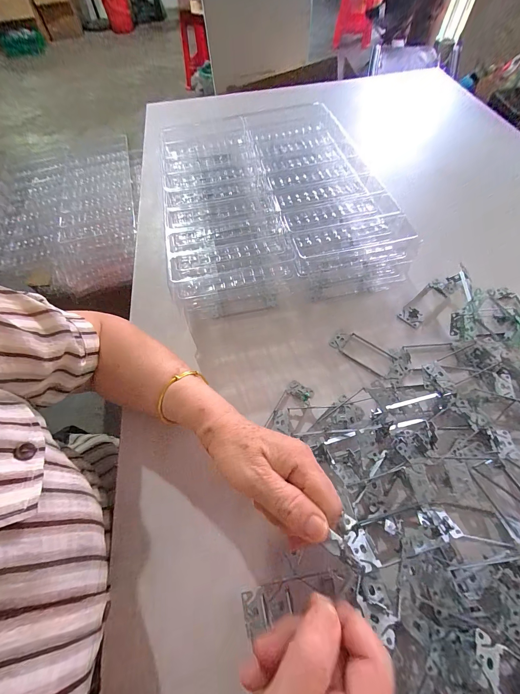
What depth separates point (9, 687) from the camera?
0.518ft

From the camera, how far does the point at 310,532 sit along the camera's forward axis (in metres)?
0.20

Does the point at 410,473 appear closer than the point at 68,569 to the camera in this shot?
No

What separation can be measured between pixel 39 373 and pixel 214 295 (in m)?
0.23

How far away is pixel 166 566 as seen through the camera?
0.29 m

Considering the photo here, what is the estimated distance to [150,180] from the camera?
55.7cm

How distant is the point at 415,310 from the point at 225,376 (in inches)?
11.78

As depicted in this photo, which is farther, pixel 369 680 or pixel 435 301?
pixel 435 301

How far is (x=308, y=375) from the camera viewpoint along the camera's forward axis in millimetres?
382

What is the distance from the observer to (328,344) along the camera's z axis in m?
0.41

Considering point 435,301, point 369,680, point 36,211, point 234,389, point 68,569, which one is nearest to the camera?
point 369,680

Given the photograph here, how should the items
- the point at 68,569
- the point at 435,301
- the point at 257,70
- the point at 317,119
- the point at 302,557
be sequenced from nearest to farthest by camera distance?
the point at 68,569 → the point at 302,557 → the point at 435,301 → the point at 317,119 → the point at 257,70

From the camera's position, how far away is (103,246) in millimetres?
644

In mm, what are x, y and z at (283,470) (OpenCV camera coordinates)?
(19, 98, 221)

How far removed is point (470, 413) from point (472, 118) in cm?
72.6

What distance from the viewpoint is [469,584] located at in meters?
0.25

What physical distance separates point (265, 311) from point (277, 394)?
0.14 meters

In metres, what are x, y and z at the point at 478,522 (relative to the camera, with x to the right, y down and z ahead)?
(0.230, 0.185, 0.291)

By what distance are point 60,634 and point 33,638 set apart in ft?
0.05

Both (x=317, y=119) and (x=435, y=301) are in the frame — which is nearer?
(x=435, y=301)

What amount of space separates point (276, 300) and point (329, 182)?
0.779 feet

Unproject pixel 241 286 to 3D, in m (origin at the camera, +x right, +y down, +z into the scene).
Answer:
(-0.027, -0.086, 0.392)

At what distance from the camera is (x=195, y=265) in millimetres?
405
